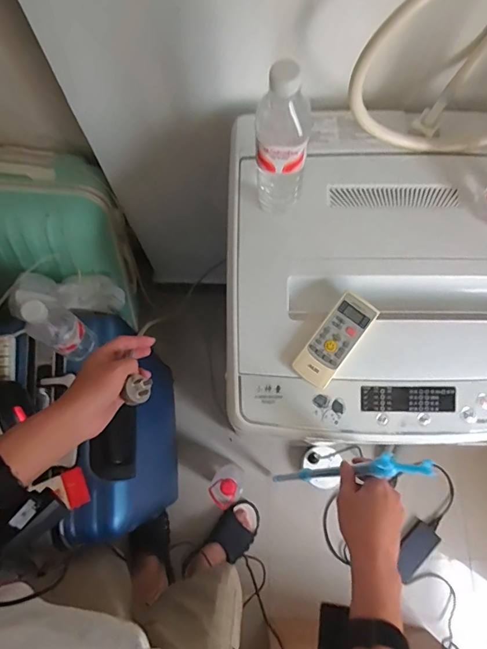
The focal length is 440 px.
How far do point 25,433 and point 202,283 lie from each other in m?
1.039

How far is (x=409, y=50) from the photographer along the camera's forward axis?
61.5 cm

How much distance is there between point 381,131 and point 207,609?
79.2 cm

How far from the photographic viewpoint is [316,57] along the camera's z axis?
0.599m

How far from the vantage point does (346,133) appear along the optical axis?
679mm

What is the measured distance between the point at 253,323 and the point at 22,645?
412 millimetres

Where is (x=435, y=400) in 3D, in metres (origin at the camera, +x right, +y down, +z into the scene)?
(0.261, 0.104, 0.595)

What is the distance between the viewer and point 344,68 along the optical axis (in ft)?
1.951

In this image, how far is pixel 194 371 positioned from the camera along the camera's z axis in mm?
1478

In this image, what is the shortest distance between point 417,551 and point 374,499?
3.255ft

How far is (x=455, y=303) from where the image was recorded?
0.613m

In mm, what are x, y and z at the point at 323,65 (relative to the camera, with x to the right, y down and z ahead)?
(111, -359, 604)

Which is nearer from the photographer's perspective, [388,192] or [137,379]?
[137,379]

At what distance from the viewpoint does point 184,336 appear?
146.7 cm

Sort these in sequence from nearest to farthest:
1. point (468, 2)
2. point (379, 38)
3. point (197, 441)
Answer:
point (379, 38) → point (468, 2) → point (197, 441)

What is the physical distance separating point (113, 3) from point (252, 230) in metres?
0.503

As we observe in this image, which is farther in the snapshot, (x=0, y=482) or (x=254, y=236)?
(x=254, y=236)

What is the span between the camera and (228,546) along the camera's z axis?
131.5 centimetres

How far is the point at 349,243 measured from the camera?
2.114 ft

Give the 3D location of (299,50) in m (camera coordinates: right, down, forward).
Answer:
(0.077, -0.377, 0.599)

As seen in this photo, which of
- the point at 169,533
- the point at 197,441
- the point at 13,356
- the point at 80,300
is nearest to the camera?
the point at 13,356

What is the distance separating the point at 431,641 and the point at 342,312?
1.138m

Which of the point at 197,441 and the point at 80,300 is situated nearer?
the point at 80,300
